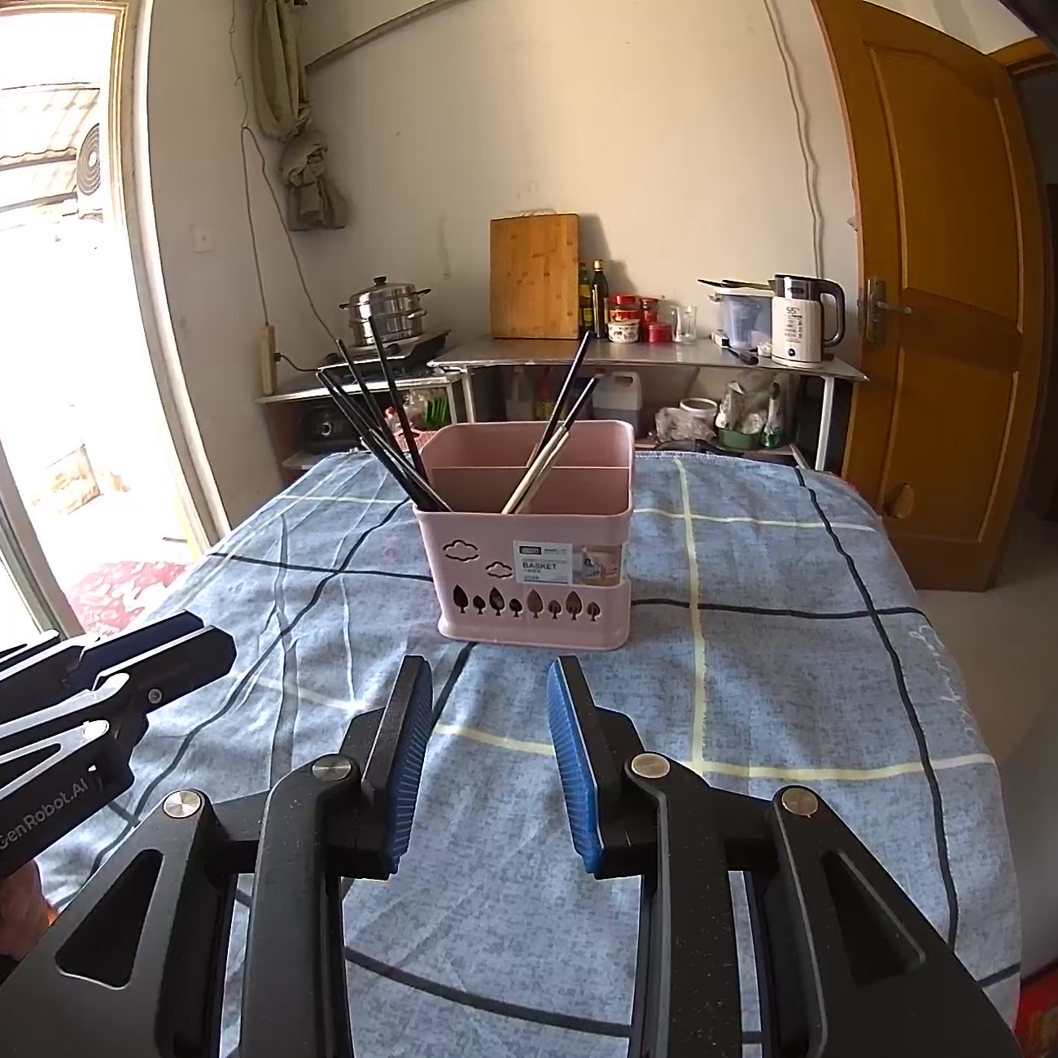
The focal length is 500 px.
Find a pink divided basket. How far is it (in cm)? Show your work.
Pixel: (540, 578)
Edge pixels: (420, 531), (627, 535)
Size in the image = sqrt((627 - 420)^2 + (535 - 531)^2) = 207 px
True size: about 14.1 cm
Distance = focal length * true size / size in the image = 500 * 14.1 / 207 = 34.1 cm
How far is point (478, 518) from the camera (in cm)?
33.1
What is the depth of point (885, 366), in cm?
100.9
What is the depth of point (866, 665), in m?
0.283
